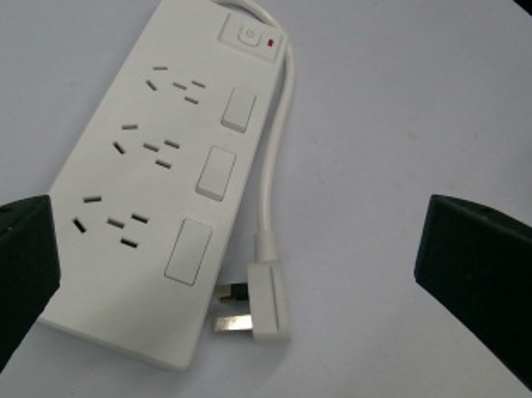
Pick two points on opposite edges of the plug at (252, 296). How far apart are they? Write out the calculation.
Real span ≈ 2.9 cm
Edge pixels: (252, 263), (252, 332)
Span in pixels = 332 - 263 = 69 px
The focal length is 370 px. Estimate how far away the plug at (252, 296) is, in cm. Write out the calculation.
Depth = focal length · real span / span in pixels = 370 · 2.9 / 69 = 15.6 cm
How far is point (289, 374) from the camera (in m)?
0.181
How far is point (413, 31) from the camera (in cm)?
31.1
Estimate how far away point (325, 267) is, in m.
0.206
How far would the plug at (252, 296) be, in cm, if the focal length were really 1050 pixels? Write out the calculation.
Depth = focal length · real span / span in pixels = 1050 · 2.9 / 69 = 44.1 cm
